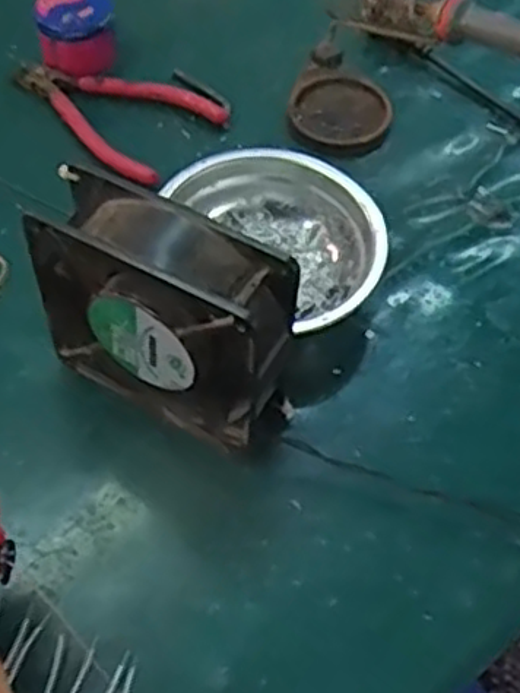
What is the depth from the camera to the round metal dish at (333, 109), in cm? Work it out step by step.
Edges: (287, 109), (393, 109)
Physical span across the view ≈ 7.1 cm
Span in pixels = 393 - 287 = 106 px
Focal length ≈ 870 px
Depth = focal length * physical span / span in pixels = 870 * 7.1 / 106 = 58.3 cm
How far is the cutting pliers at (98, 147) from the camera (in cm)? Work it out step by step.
Edges: (24, 88), (213, 90)
Physical span across the view ≈ 13.0 cm
Span in pixels = sqrt((213 - 24)^2 + (90 - 88)^2) = 189 px
Depth = focal length * physical span / span in pixels = 870 * 13.0 / 189 = 59.8 cm
